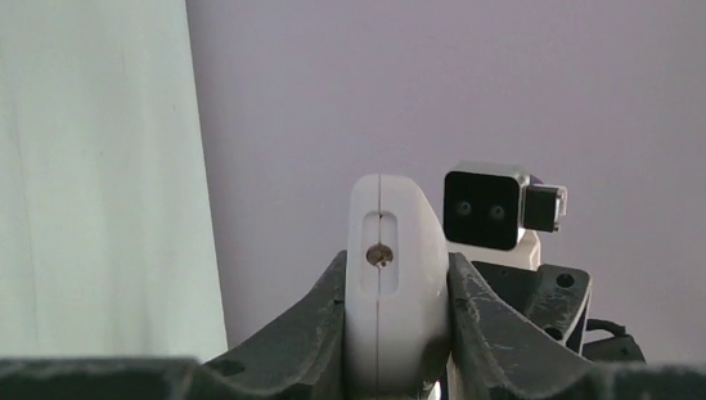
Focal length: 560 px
[request] The point at column 179, row 232 further away than the point at column 264, row 172? (yes/no)
[reply] No.
[request] Determine the distance from the point at column 264, row 172 to the point at column 662, row 296. Tell me briefly.
[reply] Roughly 66.4 cm.
[request] I want the one farther from the camera, the point at column 300, row 340 or the point at column 662, row 296. Tell me briefly.
[reply] That would be the point at column 662, row 296.
[request] I'd like the distance from the camera to the point at column 224, row 369. Tell me briefly.
[reply] Roughly 7.8 cm.
